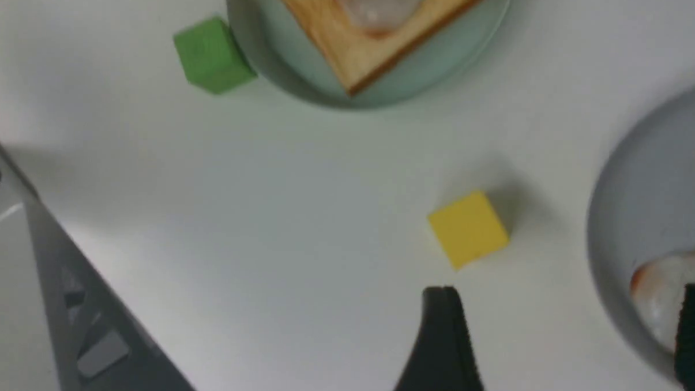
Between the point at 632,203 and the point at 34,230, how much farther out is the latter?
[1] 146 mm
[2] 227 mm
1
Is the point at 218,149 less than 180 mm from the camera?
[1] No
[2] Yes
1
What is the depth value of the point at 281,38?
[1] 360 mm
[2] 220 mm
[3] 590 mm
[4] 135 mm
1
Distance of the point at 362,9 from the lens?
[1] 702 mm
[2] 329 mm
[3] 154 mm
2
